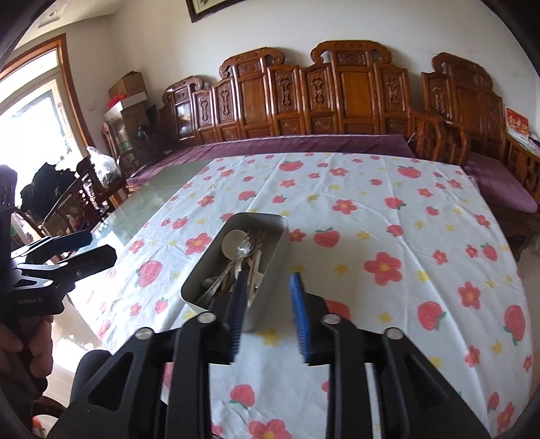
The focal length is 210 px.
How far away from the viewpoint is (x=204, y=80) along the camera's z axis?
134.4 centimetres

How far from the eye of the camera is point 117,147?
147.0cm

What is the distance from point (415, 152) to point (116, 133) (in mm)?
2386

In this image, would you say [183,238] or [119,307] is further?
[183,238]

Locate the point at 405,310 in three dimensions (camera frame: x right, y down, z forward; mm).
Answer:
(203, 122, 242)

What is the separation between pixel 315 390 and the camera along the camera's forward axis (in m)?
0.20

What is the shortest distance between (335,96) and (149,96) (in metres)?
1.83

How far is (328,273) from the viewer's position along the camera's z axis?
32.9cm

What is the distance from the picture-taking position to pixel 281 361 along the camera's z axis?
0.23 metres

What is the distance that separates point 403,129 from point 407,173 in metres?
0.76

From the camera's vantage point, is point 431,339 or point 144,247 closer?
point 431,339

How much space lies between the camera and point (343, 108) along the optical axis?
1.08m

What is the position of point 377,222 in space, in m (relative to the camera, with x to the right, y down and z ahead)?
(0.224, -0.011, 0.389)

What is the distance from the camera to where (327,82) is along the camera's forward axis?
1.04m

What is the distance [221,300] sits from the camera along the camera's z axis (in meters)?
0.10

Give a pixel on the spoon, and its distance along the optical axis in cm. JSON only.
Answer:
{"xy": [233, 245], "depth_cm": 38.1}

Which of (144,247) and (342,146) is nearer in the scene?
(144,247)

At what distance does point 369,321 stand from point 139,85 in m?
2.49
